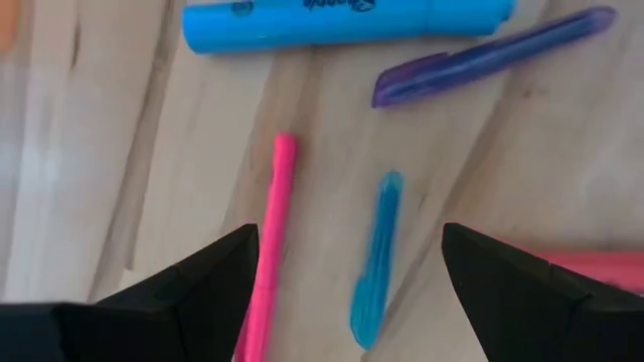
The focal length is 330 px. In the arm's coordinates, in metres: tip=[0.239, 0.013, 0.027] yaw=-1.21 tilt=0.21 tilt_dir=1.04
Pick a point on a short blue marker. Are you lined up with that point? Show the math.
Short blue marker: pixel (374, 262)
Spot straight below the gripper: (359, 208)
Gap right in the image: about 0.008 m
Gap up in the image: about -0.027 m
Image right, in the arm's axes = (cos(yaw), sin(yaw)) = (cos(-1.21), sin(-1.21)) = (0.353, -0.936)
Image up, in the arm's axes = (-sin(yaw), cos(yaw)) = (0.936, 0.353)
Move = gap right * image right + gap up * image up = 0.008 * (0.353, -0.936) + (-0.027) * (0.936, 0.353) = (-0.022, -0.017) m
Target = tip + move = (0.239, 0.013) + (-0.022, -0.017) = (0.217, -0.004) m
Distance to move = sqrt((-0.022)^2 + (-0.017)^2) = 0.028 m
Lined up (within 0.02 m)? 0.028 >= 0.02, so no
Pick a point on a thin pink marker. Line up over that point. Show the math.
Thin pink marker: pixel (268, 250)
Spot straight below the gripper: (359, 208)
Gap right in the image: about -0.042 m
Gap up in the image: about -0.021 m
Image right, in the arm's axes = (cos(yaw), sin(yaw)) = (cos(-1.21), sin(-1.21)) = (0.353, -0.936)
Image up, in the arm's axes = (-sin(yaw), cos(yaw)) = (0.936, 0.353)
Move = gap right * image right + gap up * image up = -0.042 * (0.353, -0.936) + (-0.021) * (0.936, 0.353) = (-0.034, 0.032) m
Target = tip + move = (0.239, 0.013) + (-0.034, 0.032) = (0.205, 0.045) m
Distance to move = sqrt((-0.034)^2 + 0.032^2) = 0.047 m
Lined up before the move (within 0.02 m)? 0.047 >= 0.02, so no
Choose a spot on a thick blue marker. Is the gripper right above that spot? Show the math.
Thick blue marker: pixel (342, 23)
Spot straight below the gripper: (359, 208)
Gap right in the image: about -0.006 m
Gap up in the image: about 0.075 m
Image right, in the arm's axes = (cos(yaw), sin(yaw)) = (cos(-1.21), sin(-1.21)) = (0.353, -0.936)
Image up, in the arm's axes = (-sin(yaw), cos(yaw)) = (0.936, 0.353)
Move = gap right * image right + gap up * image up = -0.006 * (0.353, -0.936) + 0.075 * (0.936, 0.353) = (0.068, 0.032) m
Target = tip + move = (0.239, 0.013) + (0.068, 0.032) = (0.307, 0.045) m
Distance to move = sqrt(0.068^2 + 0.032^2) = 0.075 m
Lined up (within 0.02 m)? 0.075 >= 0.02, so no
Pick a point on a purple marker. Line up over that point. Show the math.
Purple marker: pixel (492, 55)
Spot straight below the gripper: (359, 208)
Gap right in the image: about 0.051 m
Gap up in the image: about 0.064 m
Image right, in the arm's axes = (cos(yaw), sin(yaw)) = (cos(-1.21), sin(-1.21)) = (0.353, -0.936)
Image up, in the arm's axes = (-sin(yaw), cos(yaw)) = (0.936, 0.353)
Move = gap right * image right + gap up * image up = 0.051 * (0.353, -0.936) + 0.064 * (0.936, 0.353) = (0.078, -0.025) m
Target = tip + move = (0.239, 0.013) + (0.078, -0.025) = (0.317, -0.012) m
Distance to move = sqrt(0.078^2 + (-0.025)^2) = 0.082 m
Lined up before the move (within 0.02 m)? 0.082 >= 0.02, so no
